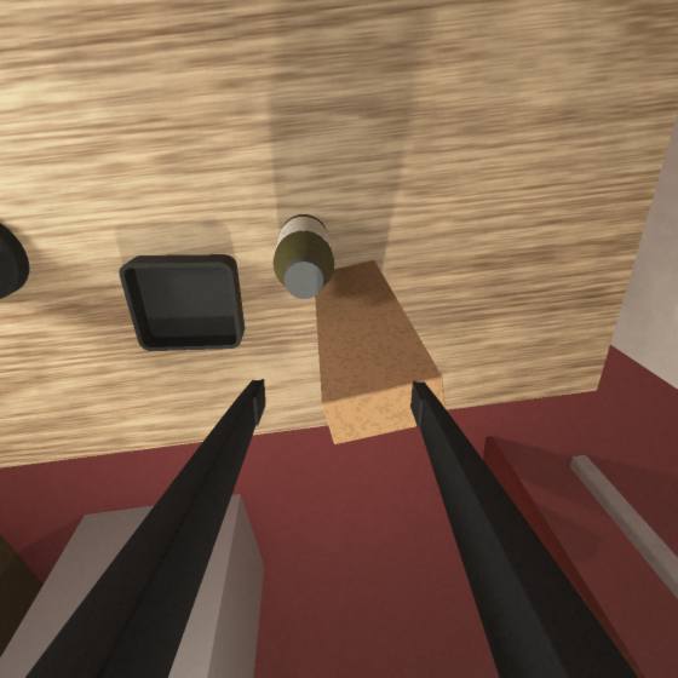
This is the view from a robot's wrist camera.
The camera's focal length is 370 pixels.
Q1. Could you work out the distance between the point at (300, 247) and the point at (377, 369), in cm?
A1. ~12.6 cm

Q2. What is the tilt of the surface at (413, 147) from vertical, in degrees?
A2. ~90 degrees

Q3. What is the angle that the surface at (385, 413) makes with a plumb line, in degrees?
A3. ~90 degrees

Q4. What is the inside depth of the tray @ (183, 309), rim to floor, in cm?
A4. ~2.5 cm

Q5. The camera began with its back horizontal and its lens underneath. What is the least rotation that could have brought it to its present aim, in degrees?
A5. ~29 degrees

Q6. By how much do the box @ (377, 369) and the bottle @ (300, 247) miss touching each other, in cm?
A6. ~1.4 cm

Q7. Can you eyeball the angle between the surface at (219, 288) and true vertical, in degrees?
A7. ~90 degrees

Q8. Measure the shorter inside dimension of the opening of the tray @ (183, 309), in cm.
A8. ~9.2 cm

